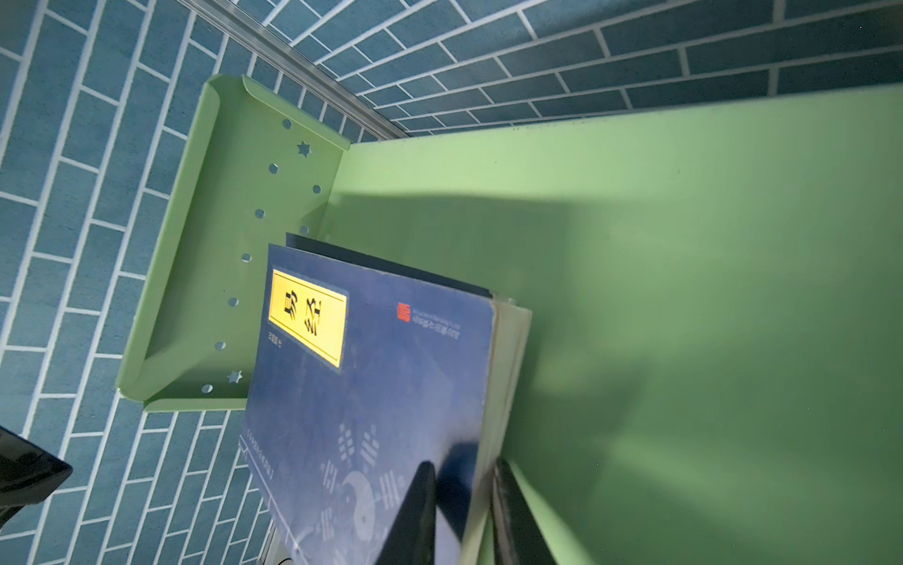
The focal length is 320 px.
Exercise: find the lateral displacement from the fingertips to the shelved navy book.
=> Left 1 inch.
How would the gripper need to translate, in its own coordinates, for its tips to touch the yellow label?
=> Left 3 inches, up 0 inches, forward 3 inches.
Forward gap along the gripper's pointing direction between gripper tips and the shelved navy book?
=> 1 inch.
Does pointing the jaws straight at the shelved navy book require an upward or a downward shift in the gripper camera image?
=> Up.
